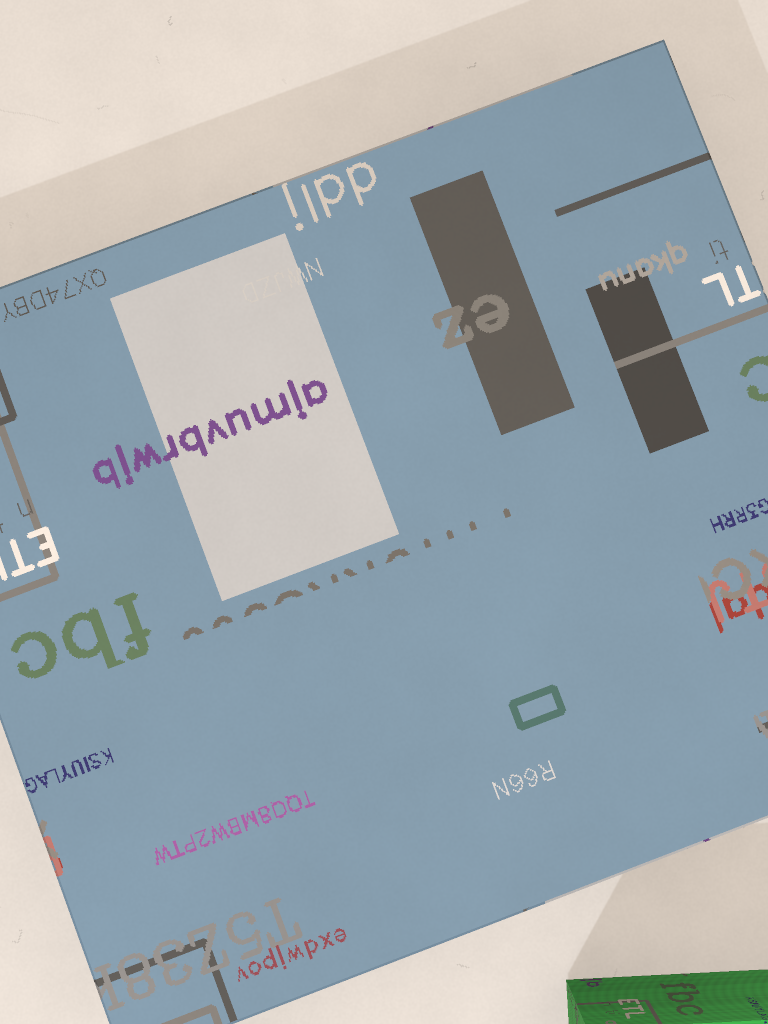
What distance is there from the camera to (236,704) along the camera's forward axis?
227 mm

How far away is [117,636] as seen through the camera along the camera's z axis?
22.8 centimetres

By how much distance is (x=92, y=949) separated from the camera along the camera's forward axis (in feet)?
0.738

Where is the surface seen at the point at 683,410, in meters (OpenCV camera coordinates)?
(0.067, -0.023, 0.230)

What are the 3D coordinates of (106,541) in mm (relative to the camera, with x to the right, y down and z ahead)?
(-62, 7, 229)

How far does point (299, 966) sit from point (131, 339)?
14.4 cm

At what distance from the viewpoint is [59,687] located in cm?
22.8

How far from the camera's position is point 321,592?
8.99 inches

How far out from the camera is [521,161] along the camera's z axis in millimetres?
233

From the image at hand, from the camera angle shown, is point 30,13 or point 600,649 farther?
point 30,13

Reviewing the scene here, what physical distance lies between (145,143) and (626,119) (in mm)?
118

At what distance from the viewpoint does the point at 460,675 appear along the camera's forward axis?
227 mm

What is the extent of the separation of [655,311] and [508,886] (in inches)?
5.19

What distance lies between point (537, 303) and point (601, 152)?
38 millimetres

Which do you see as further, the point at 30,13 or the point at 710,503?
the point at 30,13

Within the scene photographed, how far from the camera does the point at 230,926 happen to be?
0.225 metres

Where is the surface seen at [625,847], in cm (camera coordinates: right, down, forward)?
(5.3, 7.4, 22.6)

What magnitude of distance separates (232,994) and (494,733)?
81 millimetres

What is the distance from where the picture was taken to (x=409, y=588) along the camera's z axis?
0.228 meters

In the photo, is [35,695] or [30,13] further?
[30,13]

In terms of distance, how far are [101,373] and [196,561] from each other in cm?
4.7
